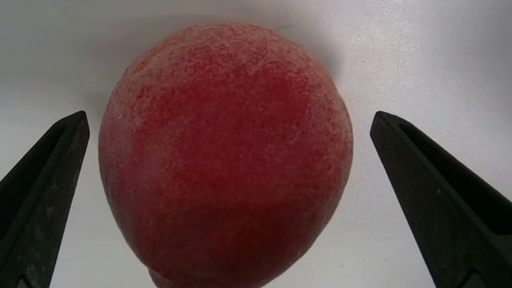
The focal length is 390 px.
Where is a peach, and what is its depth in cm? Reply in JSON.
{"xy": [223, 170], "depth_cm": 7.9}
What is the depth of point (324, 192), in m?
0.086
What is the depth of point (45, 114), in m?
0.152
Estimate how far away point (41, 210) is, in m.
0.085
